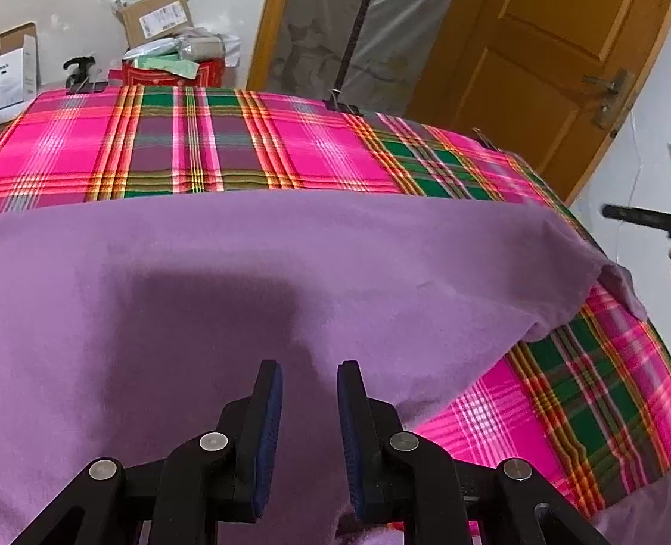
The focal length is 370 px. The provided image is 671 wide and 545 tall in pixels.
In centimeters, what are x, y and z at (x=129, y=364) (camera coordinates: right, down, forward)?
(-10.1, 4.6, 15.8)

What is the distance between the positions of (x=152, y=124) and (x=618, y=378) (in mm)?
505

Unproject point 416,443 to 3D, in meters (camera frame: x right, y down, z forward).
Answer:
(0.020, 0.041, 0.080)

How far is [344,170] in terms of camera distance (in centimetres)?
33.6

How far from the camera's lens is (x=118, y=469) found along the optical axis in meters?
0.07

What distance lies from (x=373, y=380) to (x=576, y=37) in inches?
47.97

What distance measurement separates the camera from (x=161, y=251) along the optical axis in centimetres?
20.0

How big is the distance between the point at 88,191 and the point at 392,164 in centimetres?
29.3

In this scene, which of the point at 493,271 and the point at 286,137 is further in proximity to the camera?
the point at 286,137

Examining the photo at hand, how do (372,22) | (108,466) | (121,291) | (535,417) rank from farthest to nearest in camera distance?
(372,22) > (535,417) > (121,291) > (108,466)

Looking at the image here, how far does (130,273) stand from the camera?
184 mm

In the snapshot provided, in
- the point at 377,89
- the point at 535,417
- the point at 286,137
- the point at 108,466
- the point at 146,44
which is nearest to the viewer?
the point at 108,466

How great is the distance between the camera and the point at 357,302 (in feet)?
0.72

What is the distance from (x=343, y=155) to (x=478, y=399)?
0.26 meters

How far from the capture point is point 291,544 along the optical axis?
0.12 m

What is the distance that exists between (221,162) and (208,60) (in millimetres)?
911

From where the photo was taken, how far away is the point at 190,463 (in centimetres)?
6.9

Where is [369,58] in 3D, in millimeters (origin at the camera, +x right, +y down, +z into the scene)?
(175, -1032, 1565)

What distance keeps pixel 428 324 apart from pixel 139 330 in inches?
6.58

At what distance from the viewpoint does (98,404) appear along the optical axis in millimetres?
141

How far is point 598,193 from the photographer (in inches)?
36.22

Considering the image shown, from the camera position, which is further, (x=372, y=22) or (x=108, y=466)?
(x=372, y=22)

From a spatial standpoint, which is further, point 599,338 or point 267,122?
point 267,122
